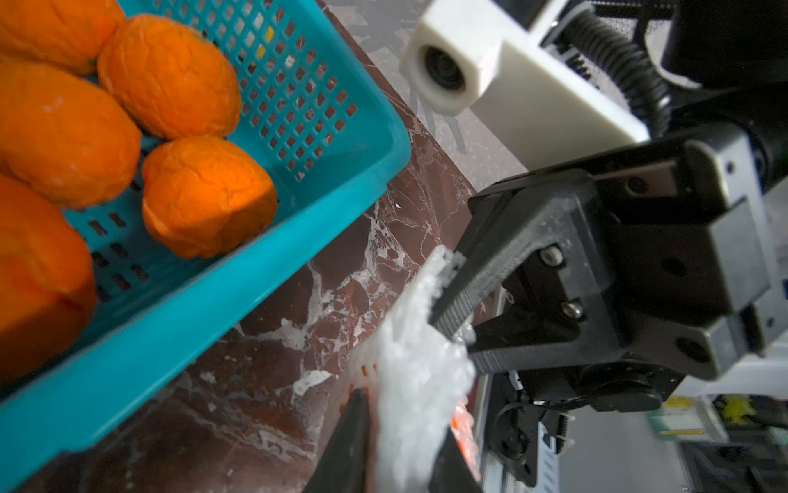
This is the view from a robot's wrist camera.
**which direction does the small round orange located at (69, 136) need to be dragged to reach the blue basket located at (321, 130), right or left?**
Right.

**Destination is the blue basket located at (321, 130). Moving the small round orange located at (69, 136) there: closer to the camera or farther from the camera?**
Farther.

